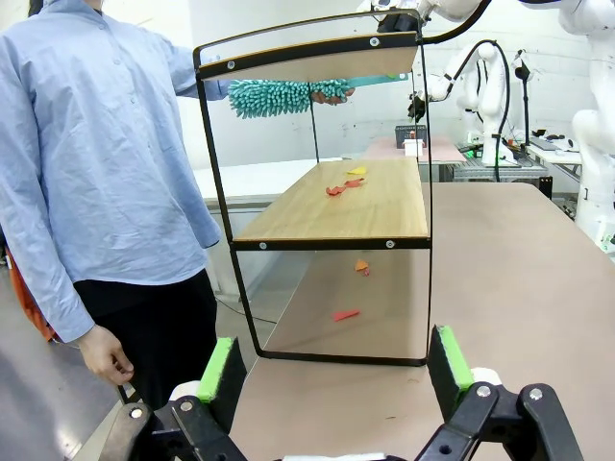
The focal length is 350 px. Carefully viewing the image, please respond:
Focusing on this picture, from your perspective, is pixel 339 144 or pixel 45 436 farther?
pixel 339 144

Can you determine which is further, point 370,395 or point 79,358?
point 79,358

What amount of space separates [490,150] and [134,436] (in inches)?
79.56

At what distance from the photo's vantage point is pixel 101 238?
46.1 centimetres

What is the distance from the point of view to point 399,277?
0.563m

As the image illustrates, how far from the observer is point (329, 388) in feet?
1.177

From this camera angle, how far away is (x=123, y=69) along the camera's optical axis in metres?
0.467

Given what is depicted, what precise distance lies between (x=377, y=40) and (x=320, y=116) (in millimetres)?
3239

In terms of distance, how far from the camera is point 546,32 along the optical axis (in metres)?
2.407

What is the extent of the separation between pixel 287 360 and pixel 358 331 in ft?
0.336

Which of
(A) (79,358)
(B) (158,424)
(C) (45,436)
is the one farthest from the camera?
(A) (79,358)

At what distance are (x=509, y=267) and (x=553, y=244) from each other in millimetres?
154

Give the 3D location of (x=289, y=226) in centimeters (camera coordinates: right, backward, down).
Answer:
(-2.7, -37.7, -2.4)

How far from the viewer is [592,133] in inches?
26.73

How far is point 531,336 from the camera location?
37.2 cm

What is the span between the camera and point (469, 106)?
224.3 cm

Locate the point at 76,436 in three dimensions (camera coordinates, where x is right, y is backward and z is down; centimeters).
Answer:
(-107.0, -112.8, 84.5)
